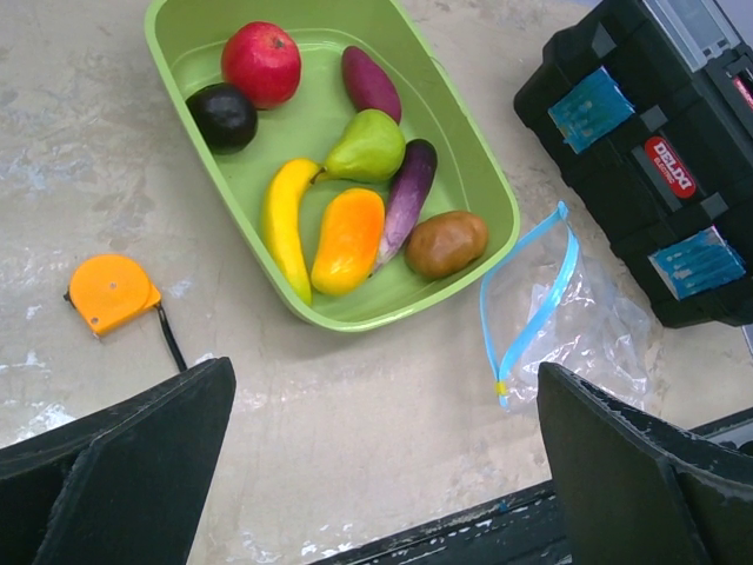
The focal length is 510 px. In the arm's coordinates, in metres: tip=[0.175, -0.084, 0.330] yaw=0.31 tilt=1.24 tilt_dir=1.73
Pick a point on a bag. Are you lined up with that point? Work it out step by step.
Bag: at (557, 294)
Going straight down, the gripper lands at: (237, 442)
Error right in the image ≈ 0.252 m
Error up in the image ≈ 0.132 m
Image right, in the arm's axes = (cos(yaw), sin(yaw)) = (cos(0.31), sin(0.31)) = (0.952, 0.305)
Image up, in the arm's axes = (-sin(yaw), cos(yaw)) = (-0.305, 0.952)
Move = error right * image right + error up * image up = 0.252 * (0.952, 0.305) + 0.132 * (-0.305, 0.952) = (0.200, 0.203) m
Goal = tip + move = (0.175, -0.084) + (0.200, 0.203) = (0.375, 0.119) m
Length of the move = sqrt(0.200^2 + 0.203^2) = 0.285 m
Lined up (within 0.02 m)? 0.285 >= 0.02, so no
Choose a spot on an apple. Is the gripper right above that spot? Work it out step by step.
Apple: at (261, 58)
Going straight down, the gripper lands at: (237, 442)
Error right in the image ≈ -0.031 m (measured parallel to the ground, though from here the point appears right of the landing spot)
Error up in the image ≈ 0.335 m
Image right, in the arm's axes = (cos(yaw), sin(yaw)) = (cos(0.31), sin(0.31)) = (0.952, 0.305)
Image up, in the arm's axes = (-sin(yaw), cos(yaw)) = (-0.305, 0.952)
Move = error right * image right + error up * image up = -0.031 * (0.952, 0.305) + 0.335 * (-0.305, 0.952) = (-0.132, 0.309) m
Goal = tip + move = (0.175, -0.084) + (-0.132, 0.309) = (0.043, 0.225) m
Length of the move = sqrt((-0.132)^2 + 0.309^2) = 0.336 m
Lined up (within 0.02 m)? 0.336 >= 0.02, so no
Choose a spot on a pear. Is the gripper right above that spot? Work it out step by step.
Pear: at (366, 155)
Going straight down, the gripper lands at: (237, 442)
Error right in the image ≈ 0.080 m
Error up in the image ≈ 0.267 m
Image right, in the arm's axes = (cos(yaw), sin(yaw)) = (cos(0.31), sin(0.31)) = (0.952, 0.305)
Image up, in the arm's axes = (-sin(yaw), cos(yaw)) = (-0.305, 0.952)
Move = error right * image right + error up * image up = 0.080 * (0.952, 0.305) + 0.267 * (-0.305, 0.952) = (-0.005, 0.279) m
Goal = tip + move = (0.175, -0.084) + (-0.005, 0.279) = (0.170, 0.195) m
Length of the move = sqrt((-0.005)^2 + 0.279^2) = 0.279 m
Lined up (within 0.02 m)? 0.279 >= 0.02, so no
